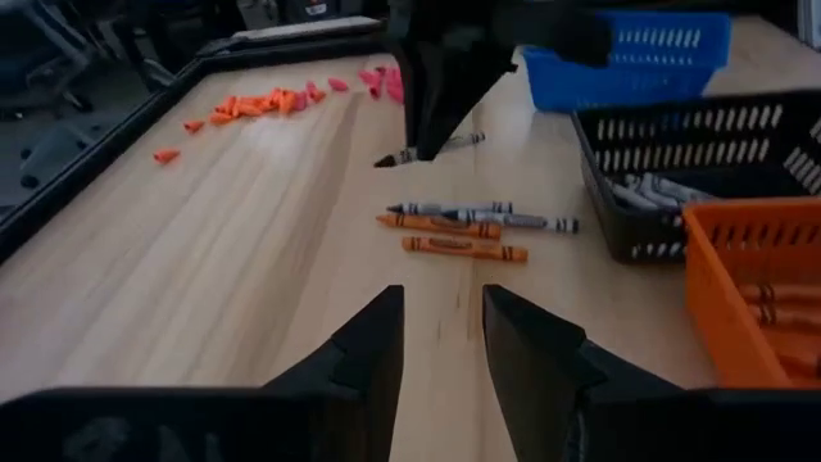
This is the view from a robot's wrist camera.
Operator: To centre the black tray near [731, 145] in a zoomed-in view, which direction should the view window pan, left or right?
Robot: right
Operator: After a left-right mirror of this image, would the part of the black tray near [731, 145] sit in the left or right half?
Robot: left
